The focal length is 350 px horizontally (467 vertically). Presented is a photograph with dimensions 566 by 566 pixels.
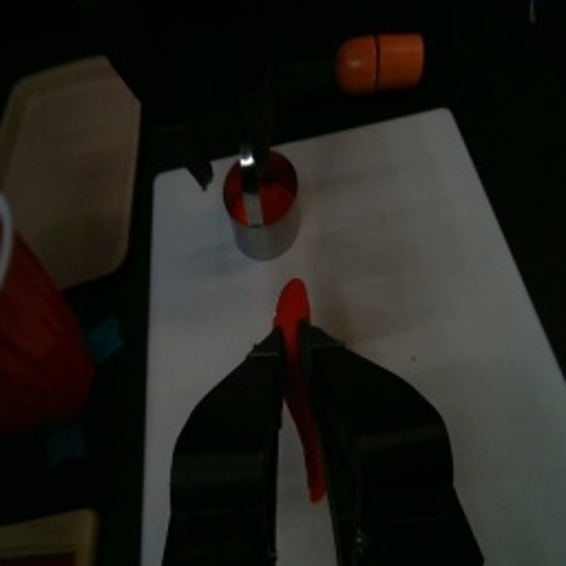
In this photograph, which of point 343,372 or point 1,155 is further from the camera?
point 1,155

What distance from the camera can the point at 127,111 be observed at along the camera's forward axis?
15.74 inches

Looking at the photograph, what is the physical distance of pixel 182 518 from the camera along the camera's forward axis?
6.9cm

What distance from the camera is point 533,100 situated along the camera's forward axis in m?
0.33

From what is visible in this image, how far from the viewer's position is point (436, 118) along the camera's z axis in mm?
335

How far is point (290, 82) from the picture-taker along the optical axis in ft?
1.25

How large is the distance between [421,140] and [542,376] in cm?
18.3

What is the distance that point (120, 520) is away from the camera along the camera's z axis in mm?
233

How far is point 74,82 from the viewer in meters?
0.44

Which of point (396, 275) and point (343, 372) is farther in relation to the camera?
point (396, 275)

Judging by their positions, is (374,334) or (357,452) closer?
(357,452)

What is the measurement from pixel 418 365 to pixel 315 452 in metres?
0.14

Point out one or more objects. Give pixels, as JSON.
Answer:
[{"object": "cutter", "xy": [264, 202]}, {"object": "ring", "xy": [268, 239]}]

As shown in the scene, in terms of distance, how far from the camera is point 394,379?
0.09 meters

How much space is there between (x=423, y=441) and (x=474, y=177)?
0.29 metres

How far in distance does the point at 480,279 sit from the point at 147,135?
34.2 centimetres

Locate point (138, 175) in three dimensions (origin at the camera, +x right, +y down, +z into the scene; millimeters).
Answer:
(-149, -84, 354)

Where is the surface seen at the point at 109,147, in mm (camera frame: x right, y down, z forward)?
(-192, -114, 380)
